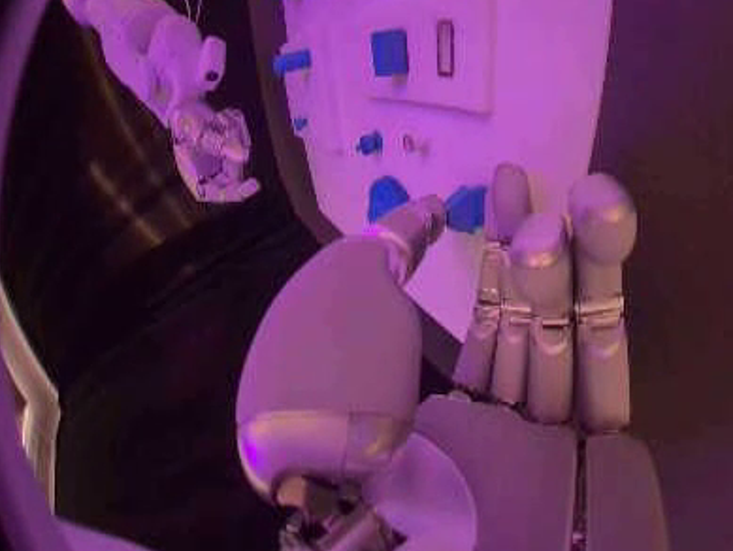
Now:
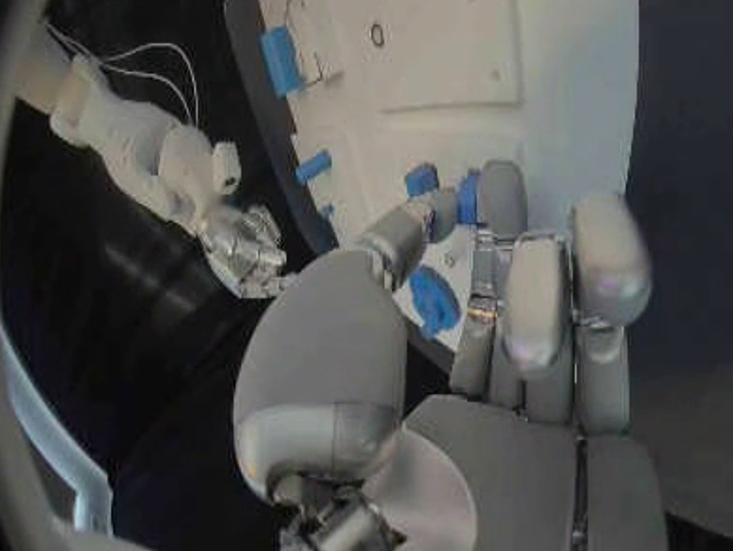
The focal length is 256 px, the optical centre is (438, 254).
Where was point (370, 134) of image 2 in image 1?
[350, 18]
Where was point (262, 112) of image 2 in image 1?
[261, 32]
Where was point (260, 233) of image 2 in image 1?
[229, 131]
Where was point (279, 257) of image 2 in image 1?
[241, 153]
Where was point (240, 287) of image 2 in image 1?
[199, 187]
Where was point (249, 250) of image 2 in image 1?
[213, 141]
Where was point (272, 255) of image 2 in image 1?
[234, 151]
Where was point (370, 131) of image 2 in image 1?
[351, 14]
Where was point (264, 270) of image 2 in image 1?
[227, 176]
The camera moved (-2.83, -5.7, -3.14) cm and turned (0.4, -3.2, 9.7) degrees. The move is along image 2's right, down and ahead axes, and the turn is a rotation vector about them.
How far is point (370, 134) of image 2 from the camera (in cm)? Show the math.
Match in image 1: (350, 18)
Lens distortion: too large to triangulate
Depth ≈ 20.2 cm
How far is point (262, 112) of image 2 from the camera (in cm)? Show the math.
Match in image 1: (261, 32)
Lens distortion: too large to triangulate
Depth ≈ 40.9 cm
